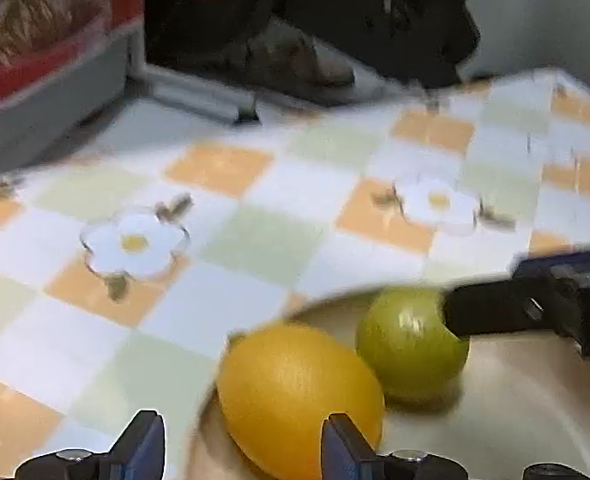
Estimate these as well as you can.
**Distance from camera to point x=574, y=51: does it exceed 2.9 metres? Answer yes or no.**
no

**Please estimate how far point x=504, y=418 lies from point x=312, y=79. (in m) Round it. Number only.**
1.25

**Point x=574, y=51 to point x=219, y=117, how far (m)? Round it. Number only.**
0.80

